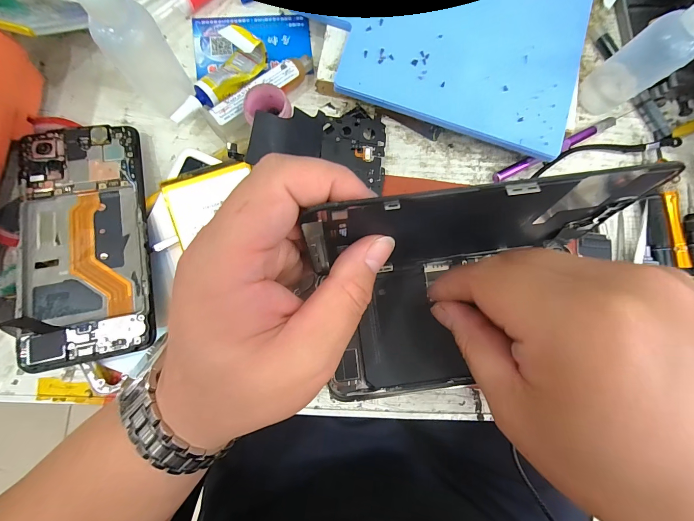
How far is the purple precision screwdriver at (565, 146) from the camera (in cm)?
24.0
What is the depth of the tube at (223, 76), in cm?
21.3
